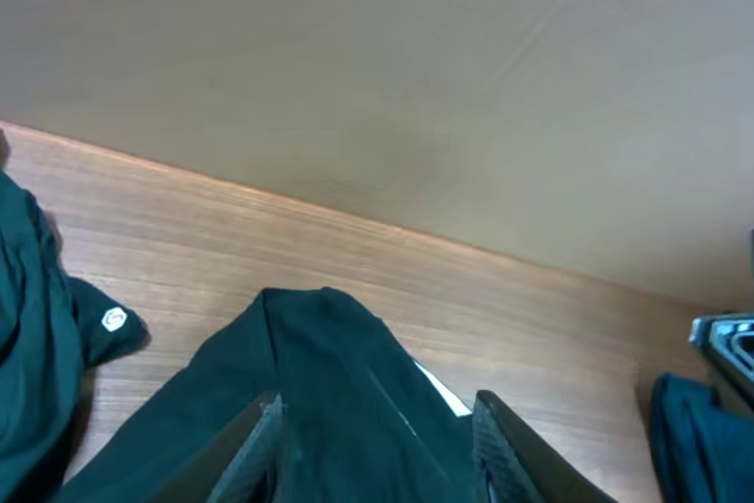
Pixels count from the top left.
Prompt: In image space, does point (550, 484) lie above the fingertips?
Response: no

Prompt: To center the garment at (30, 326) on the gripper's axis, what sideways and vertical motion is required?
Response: left 0.260 m, down 0.122 m

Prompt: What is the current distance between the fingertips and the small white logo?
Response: 0.366 m

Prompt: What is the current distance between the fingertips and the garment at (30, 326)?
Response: 0.350 m

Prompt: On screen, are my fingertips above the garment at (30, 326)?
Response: no

